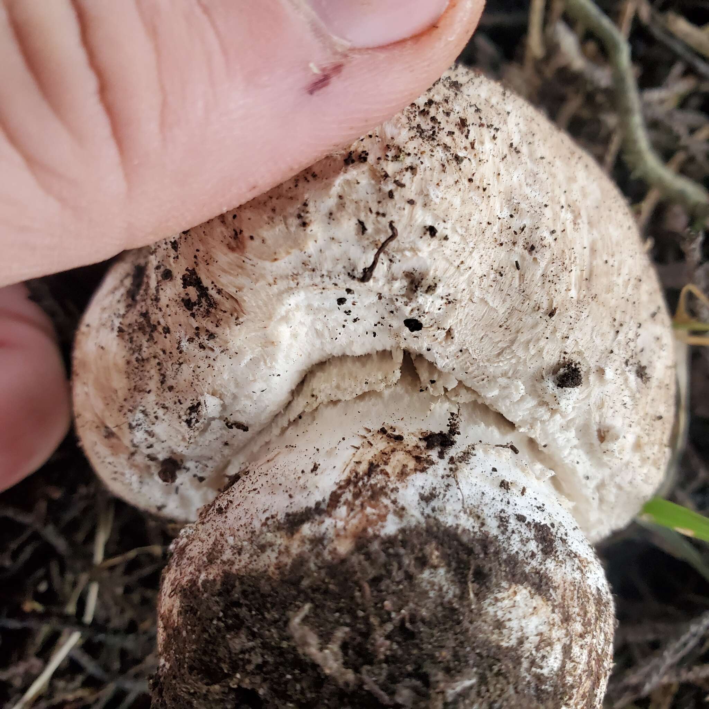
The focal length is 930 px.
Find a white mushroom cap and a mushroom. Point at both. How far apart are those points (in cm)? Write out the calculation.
White mushroom cap: at (432, 290), depth ~ 9.2 cm
Mushroom: at (391, 416), depth ~ 9.9 cm
Gap across the image ~ 1.4 cm
Depth gap = 9.9 - 9.2 = 0.7 cm
Straight-line distance = sqrt(gap across the image**2 + depth gap**2) = sqrt(1.4**2 + 0.7**2) = 1.6 cm
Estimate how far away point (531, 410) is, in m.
0.102
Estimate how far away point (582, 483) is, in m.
0.110
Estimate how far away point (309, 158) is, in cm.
8.6
